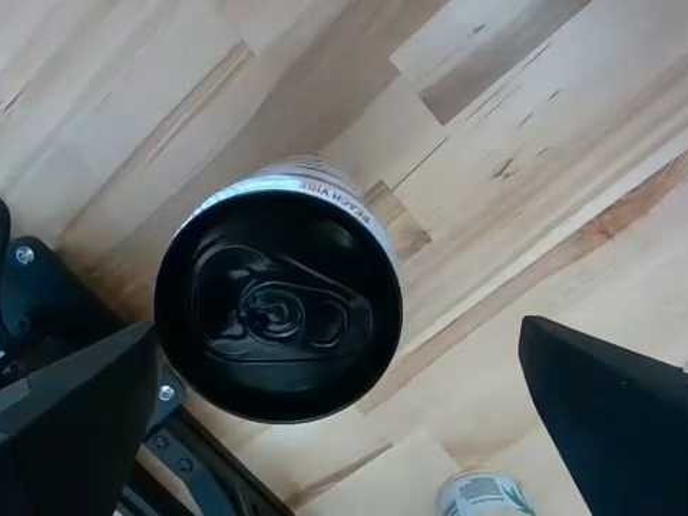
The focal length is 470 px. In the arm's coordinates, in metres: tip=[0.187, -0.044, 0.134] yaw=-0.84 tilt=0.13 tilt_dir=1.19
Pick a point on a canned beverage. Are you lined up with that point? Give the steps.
Canned beverage: at (277, 287)
Spot straight below the gripper: (341, 343)
Offset right in the picture ≈ -0.015 m
Offset up in the picture ≈ 0.015 m
Picture right, in the arm's axes = (cos(yaw), sin(yaw)) = (cos(-0.84), sin(-0.84)) = (0.667, -0.745)
Picture up, in the arm's axes = (-sin(yaw), cos(yaw)) = (0.745, 0.667)
Move = offset right * picture right + offset up * picture up = -0.015 * (0.667, -0.745) + 0.015 * (0.745, 0.667) = (0.001, 0.021) m
Goal = tip + move = (0.187, -0.044) + (0.001, 0.021) = (0.188, -0.023) m
Distance to move = sqrt(0.001^2 + 0.021^2) = 0.021 m
Lined up (within 0.02 m)? 0.021 >= 0.02, so no
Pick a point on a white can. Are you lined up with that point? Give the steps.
White can: at (482, 493)
Spot straight below the gripper: (341, 343)
Offset right in the picture ≈ 0.088 m
Offset up in the picture ≈ -0.152 m
Picture right, in the arm's axes = (cos(yaw), sin(yaw)) = (cos(-0.84), sin(-0.84)) = (0.667, -0.745)
Picture up, in the arm's axes = (-sin(yaw), cos(yaw)) = (0.745, 0.667)
Move = offset right * picture right + offset up * picture up = 0.088 * (0.667, -0.745) + (-0.152) * (0.745, 0.667) = (-0.055, -0.167) m
Goal = tip + move = (0.187, -0.044) + (-0.055, -0.167) = (0.132, -0.211) m
Distance to move = sqrt((-0.055)^2 + (-0.167)^2) = 0.176 m
Lined up (within 0.02 m)? 0.176 >= 0.02, so no
